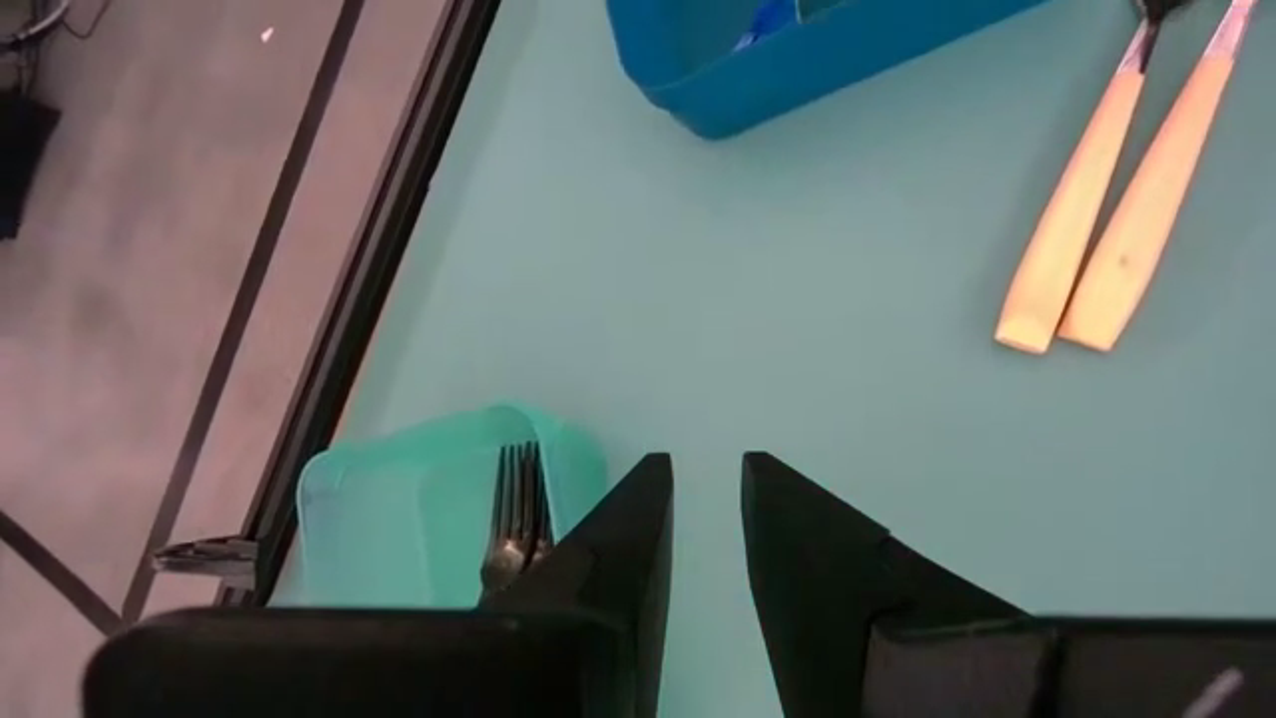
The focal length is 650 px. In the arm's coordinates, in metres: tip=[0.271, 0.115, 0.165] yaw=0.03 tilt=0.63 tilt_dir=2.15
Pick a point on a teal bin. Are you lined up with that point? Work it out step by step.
Teal bin: at (409, 497)
Going straight down, the gripper lands at: (817, 478)
Offset right in the picture ≈ -0.204 m
Offset up in the picture ≈ -0.008 m
Picture right, in the arm's axes = (cos(yaw), sin(yaw)) = (cos(0.03), sin(0.03)) = (1.000, 0.030)
Picture up, in the arm's axes = (-sin(yaw), cos(yaw)) = (-0.030, 1.000)
Move = offset right * picture right + offset up * picture up = -0.204 * (1.000, 0.030) + (-0.008) * (-0.030, 1.000) = (-0.204, -0.014) m
Goal = tip + move = (0.271, 0.115) + (-0.204, -0.014) = (0.067, 0.101) m
Distance to move = sqrt((-0.204)^2 + (-0.014)^2) = 0.204 m
Lined up (within 0.02 m)? 0.204 >= 0.02, so no
